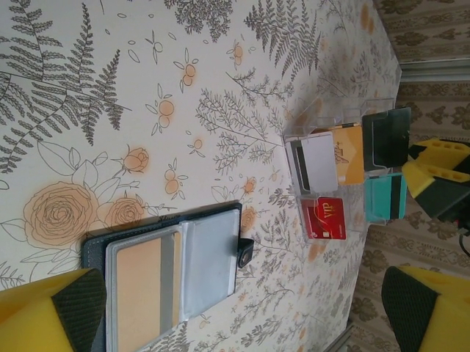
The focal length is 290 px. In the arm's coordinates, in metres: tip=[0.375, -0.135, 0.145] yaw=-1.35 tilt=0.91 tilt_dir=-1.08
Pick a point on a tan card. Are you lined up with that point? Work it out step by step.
Tan card: pixel (140, 290)
Going straight down, the gripper lands at: (76, 203)
Gap right in the picture ≈ 0.032 m
Gap up in the picture ≈ -0.074 m
Picture right, in the arm's axes = (cos(yaw), sin(yaw)) = (cos(-1.35), sin(-1.35)) = (0.219, -0.976)
Picture up, in the arm's axes = (-sin(yaw), cos(yaw)) = (0.976, 0.219)
Move = gap right · picture right + gap up · picture up = 0.032 · (0.219, -0.976) + (-0.074) · (0.976, 0.219) = (-0.065, -0.047) m
Goal = tip + move = (0.375, -0.135) + (-0.065, -0.047) = (0.310, -0.182) m
Distance to move = √((-0.065)² + (-0.047)²) = 0.080 m
Lined up (within 0.02 m)? 0.080 ≥ 0.02, so no
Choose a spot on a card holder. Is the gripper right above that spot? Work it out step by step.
Card holder: pixel (209, 272)
Going straight down, the gripper lands at: (76, 203)
Gap right in the picture ≈ 0.103 m
Gap up in the picture ≈ -0.095 m
Picture right, in the arm's axes = (cos(yaw), sin(yaw)) = (cos(-1.35), sin(-1.35)) = (0.219, -0.976)
Picture up, in the arm's axes = (-sin(yaw), cos(yaw)) = (0.976, 0.219)
Move = gap right · picture right + gap up · picture up = 0.103 · (0.219, -0.976) + (-0.095) · (0.976, 0.219) = (-0.070, -0.121) m
Goal = tip + move = (0.375, -0.135) + (-0.070, -0.121) = (0.305, -0.256) m
Distance to move = √((-0.070)² + (-0.121)²) = 0.140 m
Lined up (within 0.02 m)? 0.140 ≥ 0.02, so no
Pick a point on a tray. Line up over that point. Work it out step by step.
Tray: pixel (327, 121)
Going straight down, the gripper lands at: (76, 203)
Gap right in the picture ≈ 0.270 m
Gap up in the picture ≈ 0.037 m
Picture right, in the arm's axes = (cos(yaw), sin(yaw)) = (cos(-1.35), sin(-1.35)) = (0.219, -0.976)
Picture up, in the arm's axes = (-sin(yaw), cos(yaw)) = (0.976, 0.219)
Move = gap right · picture right + gap up · picture up = 0.270 · (0.219, -0.976) + 0.037 · (0.976, 0.219) = (0.095, -0.255) m
Goal = tip + move = (0.375, -0.135) + (0.095, -0.255) = (0.470, -0.390) m
Distance to move = √(0.095² + (-0.255)²) = 0.272 m
Lined up already (within 0.02 m)? 0.272 ≥ 0.02, so no
